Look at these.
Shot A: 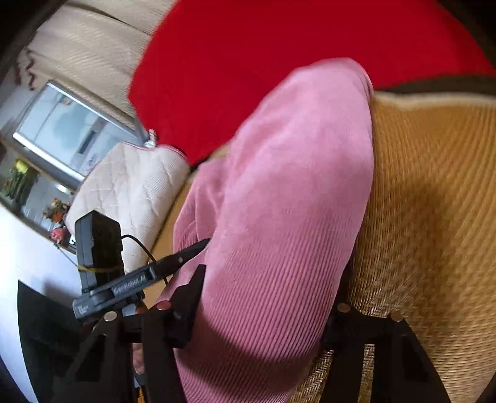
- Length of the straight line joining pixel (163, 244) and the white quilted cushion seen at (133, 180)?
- 389 millimetres
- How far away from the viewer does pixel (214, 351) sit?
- 67 millimetres
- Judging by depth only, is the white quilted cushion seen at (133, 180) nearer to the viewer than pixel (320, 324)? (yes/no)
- No
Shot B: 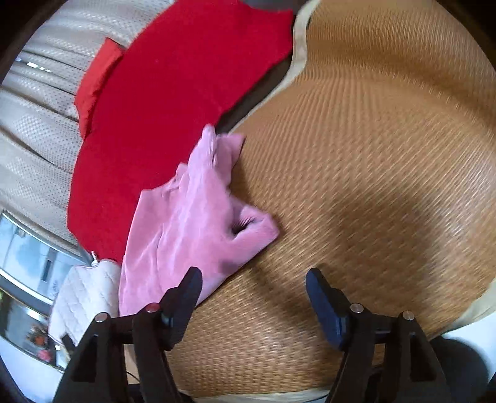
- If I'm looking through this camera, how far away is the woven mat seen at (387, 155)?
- 127 millimetres
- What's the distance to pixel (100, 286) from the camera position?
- 559 millimetres
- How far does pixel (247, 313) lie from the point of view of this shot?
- 160 millimetres
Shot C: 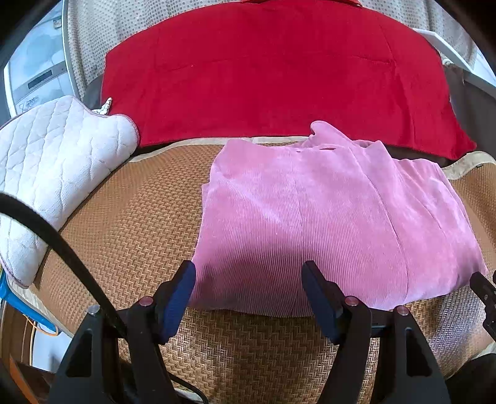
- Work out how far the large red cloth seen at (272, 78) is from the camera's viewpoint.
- 368 millimetres
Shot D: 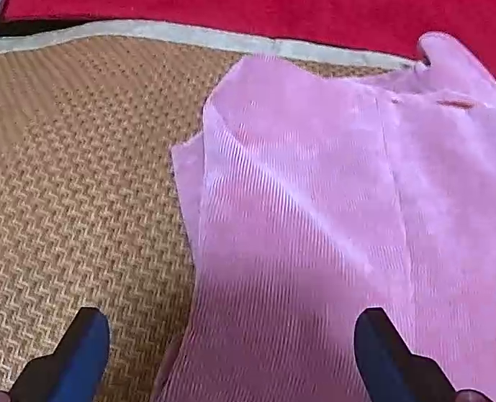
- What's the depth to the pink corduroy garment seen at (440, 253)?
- 193 millimetres
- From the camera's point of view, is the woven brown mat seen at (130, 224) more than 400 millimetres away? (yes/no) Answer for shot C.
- No
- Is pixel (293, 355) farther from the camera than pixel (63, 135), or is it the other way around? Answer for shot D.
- Pixel (63, 135)
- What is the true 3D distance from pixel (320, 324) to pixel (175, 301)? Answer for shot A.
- 68 millimetres
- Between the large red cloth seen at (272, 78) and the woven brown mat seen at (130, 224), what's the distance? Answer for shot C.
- 420 millimetres
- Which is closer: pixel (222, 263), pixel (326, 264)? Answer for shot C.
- Pixel (326, 264)
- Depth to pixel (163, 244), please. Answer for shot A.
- 443 millimetres
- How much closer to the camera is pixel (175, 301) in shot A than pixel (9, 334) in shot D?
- 114 millimetres
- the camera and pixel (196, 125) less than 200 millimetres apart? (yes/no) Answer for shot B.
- No
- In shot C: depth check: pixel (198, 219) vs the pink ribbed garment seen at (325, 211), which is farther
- Pixel (198, 219)
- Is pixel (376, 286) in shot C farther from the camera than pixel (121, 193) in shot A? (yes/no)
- No
